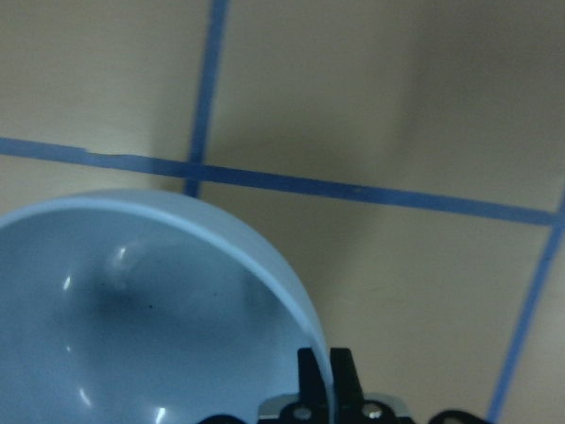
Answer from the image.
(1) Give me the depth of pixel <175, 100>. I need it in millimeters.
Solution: 262 millimeters
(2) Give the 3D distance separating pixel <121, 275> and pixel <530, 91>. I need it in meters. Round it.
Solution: 0.27 meters
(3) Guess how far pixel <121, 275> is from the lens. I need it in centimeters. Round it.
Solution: 20 centimeters
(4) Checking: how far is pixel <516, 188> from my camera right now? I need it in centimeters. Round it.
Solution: 29 centimeters
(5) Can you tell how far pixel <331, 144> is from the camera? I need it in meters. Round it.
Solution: 0.28 meters
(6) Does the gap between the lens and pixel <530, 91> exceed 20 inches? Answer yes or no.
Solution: no
